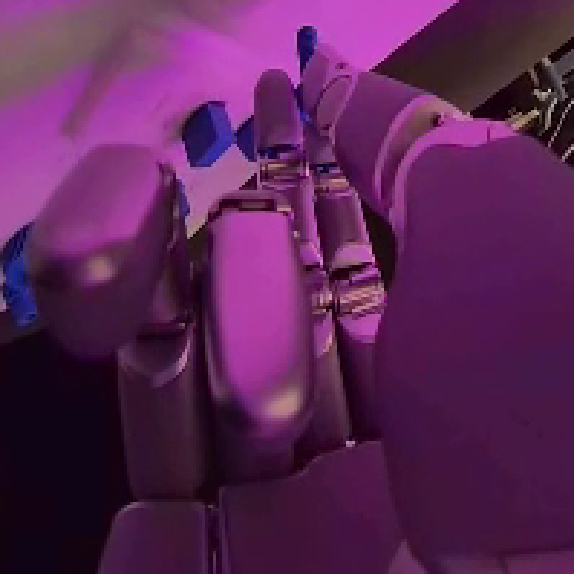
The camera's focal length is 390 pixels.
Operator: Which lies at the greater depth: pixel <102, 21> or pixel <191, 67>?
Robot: The more distant is pixel <191, 67>.
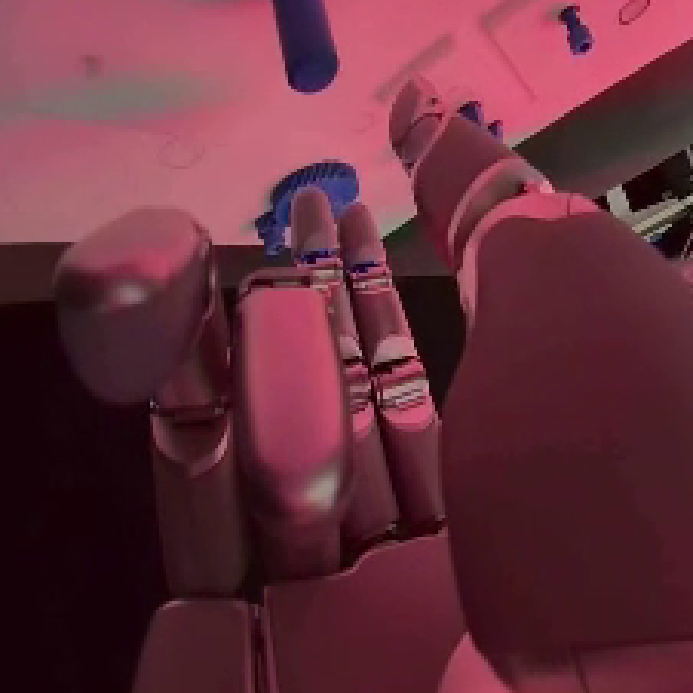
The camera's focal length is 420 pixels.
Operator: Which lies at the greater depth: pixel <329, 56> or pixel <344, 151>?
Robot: The more distant is pixel <344, 151>.
